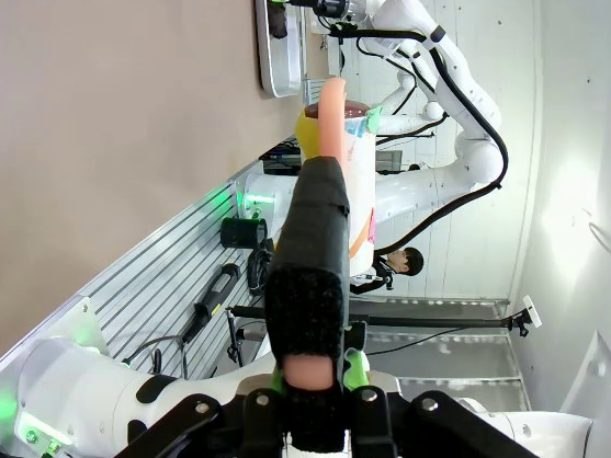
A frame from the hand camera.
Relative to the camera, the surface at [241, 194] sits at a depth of 1095 millimeters.
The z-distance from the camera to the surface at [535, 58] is 3303 millimeters.
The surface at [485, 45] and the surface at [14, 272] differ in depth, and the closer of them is the surface at [14, 272].
